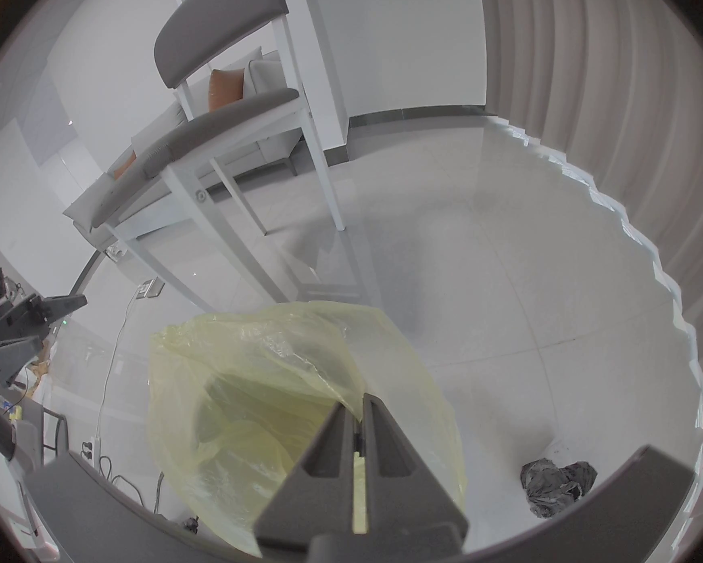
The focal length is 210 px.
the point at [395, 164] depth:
920 mm
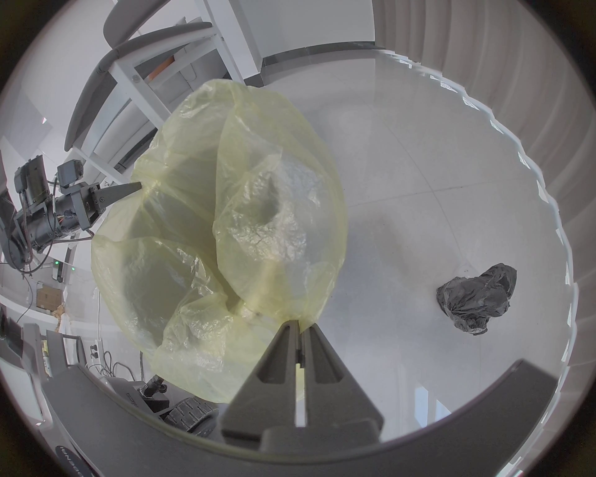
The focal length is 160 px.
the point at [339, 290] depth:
297 mm
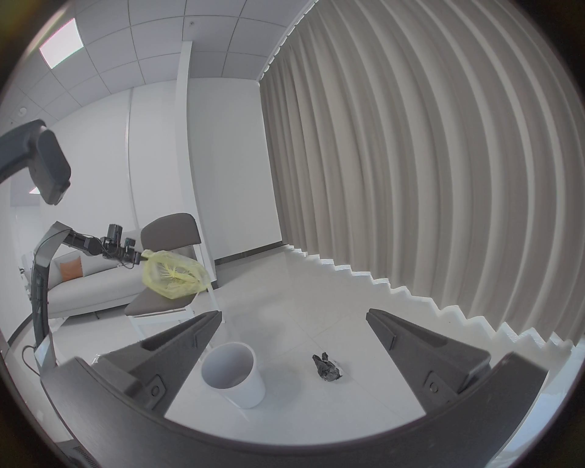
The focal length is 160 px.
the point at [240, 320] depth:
1009 mm
